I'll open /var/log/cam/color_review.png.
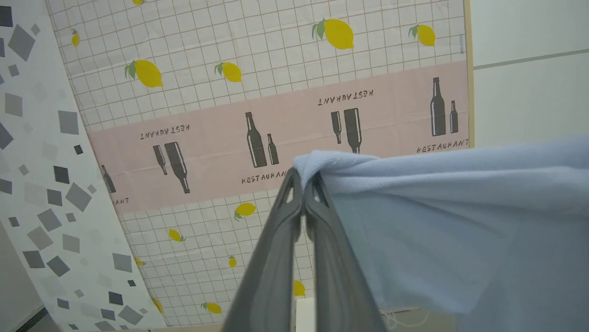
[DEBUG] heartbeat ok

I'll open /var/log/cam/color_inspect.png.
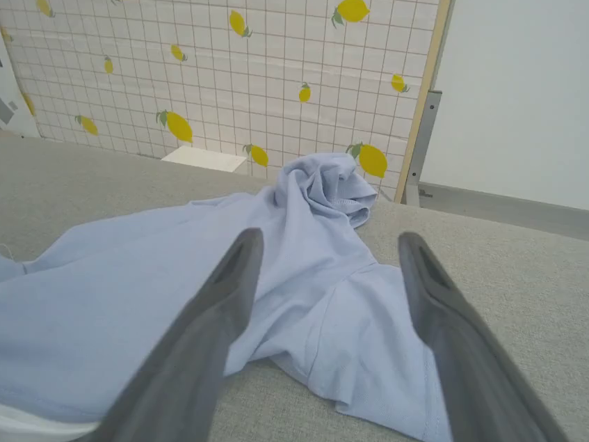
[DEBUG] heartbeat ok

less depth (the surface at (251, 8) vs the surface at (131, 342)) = The surface at (131, 342)
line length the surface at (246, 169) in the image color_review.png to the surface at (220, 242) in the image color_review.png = 297mm
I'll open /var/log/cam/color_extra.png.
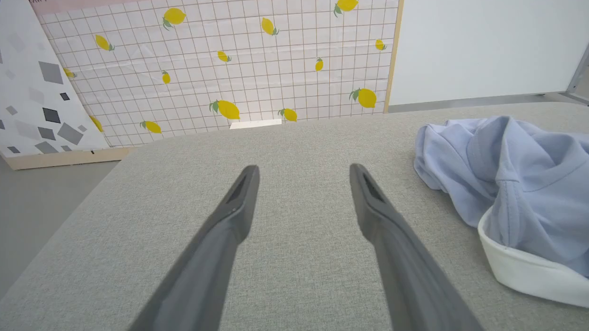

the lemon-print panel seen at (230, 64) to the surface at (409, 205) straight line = 817mm
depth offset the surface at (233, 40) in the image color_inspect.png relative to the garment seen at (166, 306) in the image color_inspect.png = 616mm
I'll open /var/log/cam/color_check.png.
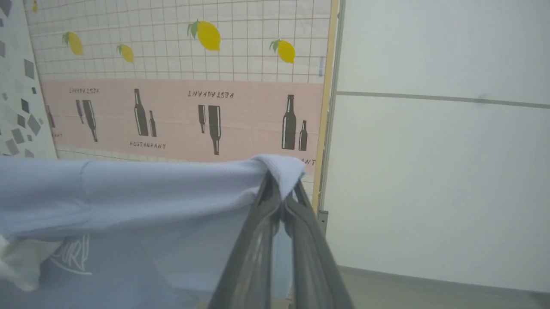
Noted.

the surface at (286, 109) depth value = 700mm
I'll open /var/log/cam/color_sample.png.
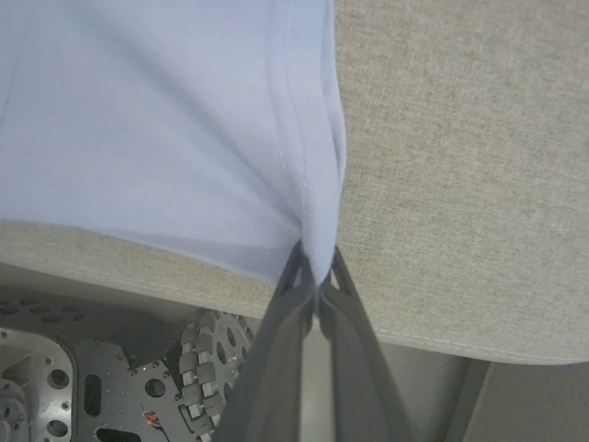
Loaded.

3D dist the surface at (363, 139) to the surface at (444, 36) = 63mm
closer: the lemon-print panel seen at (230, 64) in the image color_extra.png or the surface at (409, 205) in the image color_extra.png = The surface at (409, 205) in the image color_extra.png
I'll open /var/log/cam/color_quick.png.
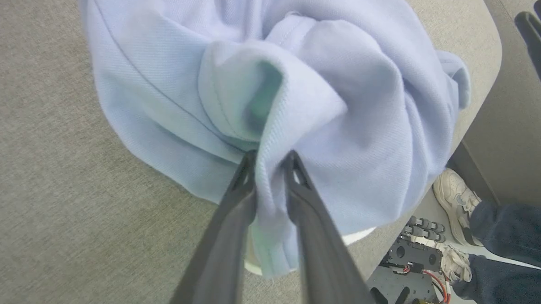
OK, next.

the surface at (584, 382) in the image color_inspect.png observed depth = 248mm
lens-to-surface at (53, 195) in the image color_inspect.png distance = 419mm
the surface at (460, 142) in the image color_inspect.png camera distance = 1012mm
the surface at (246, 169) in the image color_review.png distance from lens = 736mm
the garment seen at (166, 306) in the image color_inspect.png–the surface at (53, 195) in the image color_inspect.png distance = 271mm
